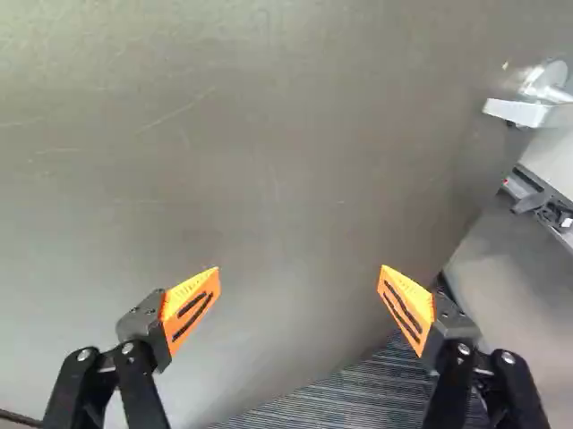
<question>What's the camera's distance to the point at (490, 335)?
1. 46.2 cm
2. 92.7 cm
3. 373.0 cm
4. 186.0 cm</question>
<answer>2.</answer>
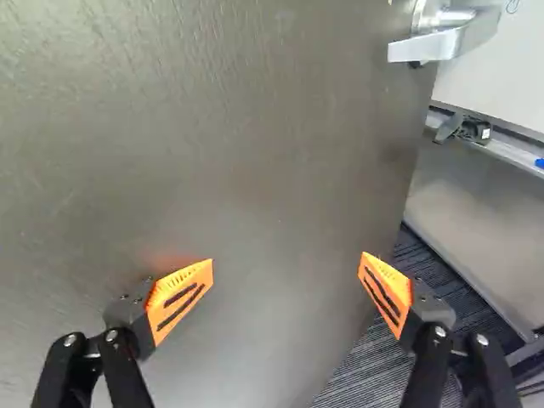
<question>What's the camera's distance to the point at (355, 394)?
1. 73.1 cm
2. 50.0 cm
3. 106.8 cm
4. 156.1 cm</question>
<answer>1.</answer>
